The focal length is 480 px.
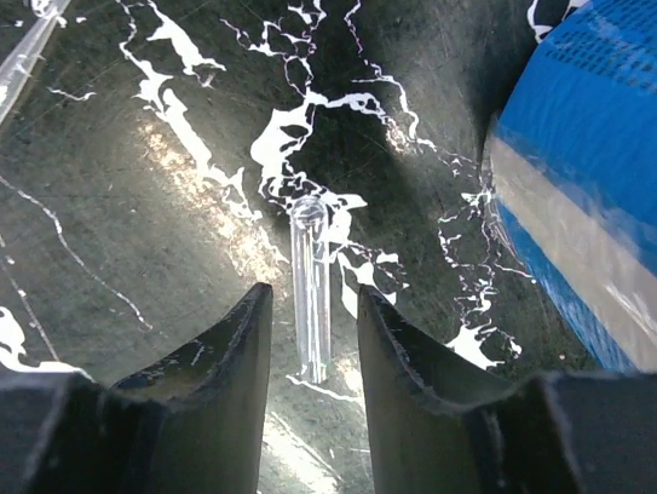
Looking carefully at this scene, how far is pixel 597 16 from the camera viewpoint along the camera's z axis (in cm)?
12.0

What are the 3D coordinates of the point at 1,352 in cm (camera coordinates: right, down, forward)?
(-13.4, 4.4, 19.2)

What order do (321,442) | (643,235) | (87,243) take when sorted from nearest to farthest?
(643,235)
(87,243)
(321,442)

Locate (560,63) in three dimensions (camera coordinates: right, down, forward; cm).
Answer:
(5.9, -4.7, 12.0)

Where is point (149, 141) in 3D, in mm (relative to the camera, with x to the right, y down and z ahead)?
(-57, -34, 148)

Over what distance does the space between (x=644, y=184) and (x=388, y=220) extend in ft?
0.29

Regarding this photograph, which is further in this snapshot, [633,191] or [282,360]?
[282,360]

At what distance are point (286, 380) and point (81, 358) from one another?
85mm

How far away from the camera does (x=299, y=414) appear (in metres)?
0.21

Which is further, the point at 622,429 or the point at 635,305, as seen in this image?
the point at 635,305

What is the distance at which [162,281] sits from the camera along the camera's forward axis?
0.575ft

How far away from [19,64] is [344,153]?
0.10m

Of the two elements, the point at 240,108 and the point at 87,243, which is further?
the point at 87,243

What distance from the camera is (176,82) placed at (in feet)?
0.46

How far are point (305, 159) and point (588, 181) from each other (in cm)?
8.3

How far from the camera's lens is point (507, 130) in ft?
0.43

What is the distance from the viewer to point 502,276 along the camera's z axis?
0.18 m

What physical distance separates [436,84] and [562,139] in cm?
4.6

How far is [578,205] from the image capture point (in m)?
0.10

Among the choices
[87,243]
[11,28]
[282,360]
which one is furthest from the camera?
[282,360]

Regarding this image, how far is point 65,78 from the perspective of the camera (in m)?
0.14

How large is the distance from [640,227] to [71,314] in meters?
0.19

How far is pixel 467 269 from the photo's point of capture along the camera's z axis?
0.574 ft
